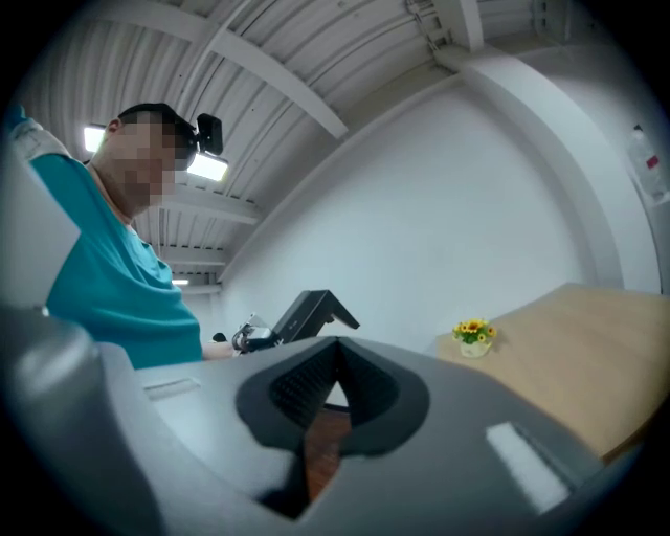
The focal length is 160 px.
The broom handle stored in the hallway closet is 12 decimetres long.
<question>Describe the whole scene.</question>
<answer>A fisheye view looks past a grey gripper with black jaws toward a plain white wall and a white ceiling with beams and lights. On the left, a person in a teal top with a device strapped to their head stands near another dark device. On the right, a small pot of yellow flowers sits on a light wooden table.</answer>
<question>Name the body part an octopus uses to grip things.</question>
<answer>Its suckered arms</answer>
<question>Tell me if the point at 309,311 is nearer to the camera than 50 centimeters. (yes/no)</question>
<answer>yes</answer>
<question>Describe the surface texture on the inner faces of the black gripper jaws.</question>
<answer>Small raised dots or bumps</answer>
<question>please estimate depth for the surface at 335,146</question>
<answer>~122.6 centimeters</answer>
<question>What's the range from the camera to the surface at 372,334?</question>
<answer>~117.3 centimeters</answer>
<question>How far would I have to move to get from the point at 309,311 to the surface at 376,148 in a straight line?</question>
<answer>~138.2 centimeters</answer>
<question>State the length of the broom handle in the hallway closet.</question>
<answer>The broom handle is 12 decimetres long.</answer>
